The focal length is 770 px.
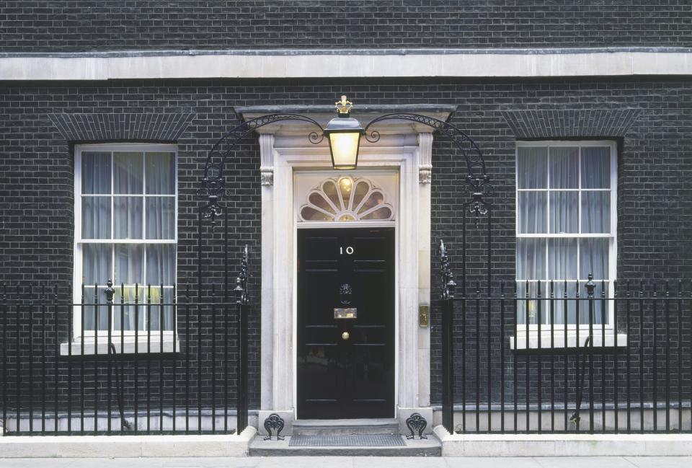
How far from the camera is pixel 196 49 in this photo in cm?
851

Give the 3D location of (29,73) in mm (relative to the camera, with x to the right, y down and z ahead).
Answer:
(-3485, -1768, 8422)

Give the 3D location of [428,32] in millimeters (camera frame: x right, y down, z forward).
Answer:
(921, -2243, 8539)

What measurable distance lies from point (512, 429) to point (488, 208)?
241cm

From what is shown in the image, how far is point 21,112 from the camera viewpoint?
8.51 meters

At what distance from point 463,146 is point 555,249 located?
1.63 metres

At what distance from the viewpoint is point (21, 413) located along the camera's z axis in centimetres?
835

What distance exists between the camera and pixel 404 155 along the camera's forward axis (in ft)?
27.5

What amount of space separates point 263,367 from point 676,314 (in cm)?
465

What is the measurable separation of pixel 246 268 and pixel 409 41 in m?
3.10

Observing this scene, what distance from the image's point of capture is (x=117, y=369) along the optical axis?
8.06 m

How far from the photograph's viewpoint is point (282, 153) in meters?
8.38

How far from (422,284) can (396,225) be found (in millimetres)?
739

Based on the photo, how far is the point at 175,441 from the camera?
734 cm

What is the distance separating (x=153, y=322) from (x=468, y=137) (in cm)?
409

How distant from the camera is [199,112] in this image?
8.52 metres

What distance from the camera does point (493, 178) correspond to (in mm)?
8516

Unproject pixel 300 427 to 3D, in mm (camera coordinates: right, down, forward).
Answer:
(-494, 2119, 8398)
